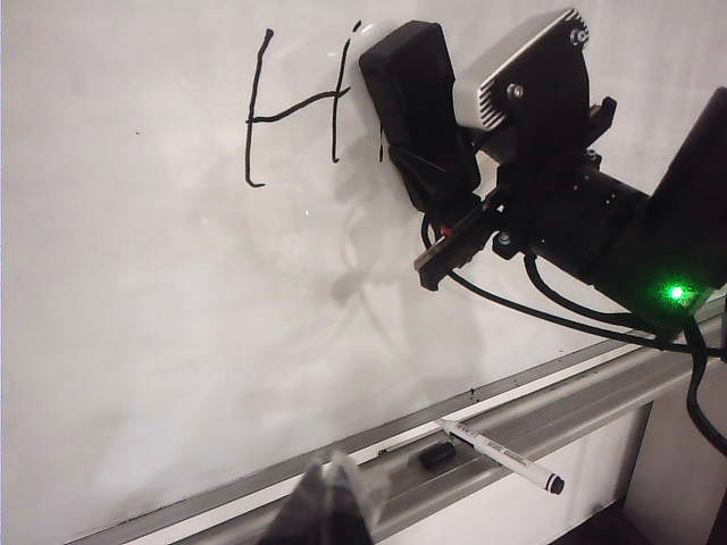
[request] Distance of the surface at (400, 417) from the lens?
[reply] 18.9 in
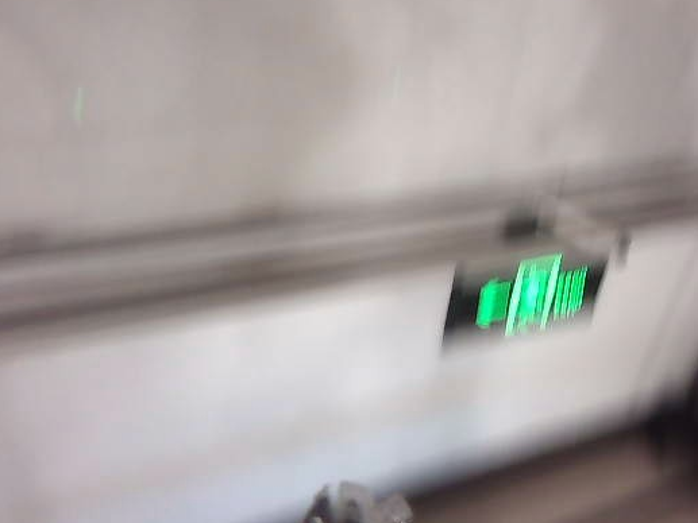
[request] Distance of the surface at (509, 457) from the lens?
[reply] 59.9 in
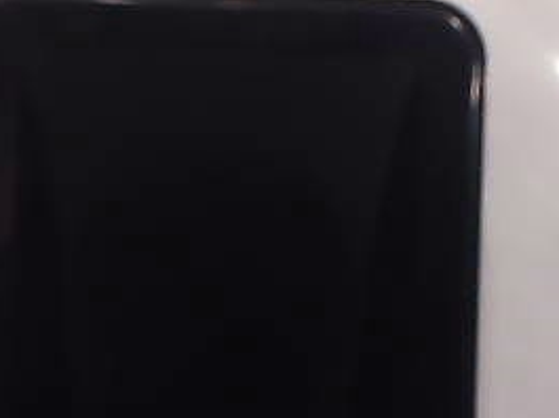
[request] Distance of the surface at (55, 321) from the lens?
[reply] 3.9 in
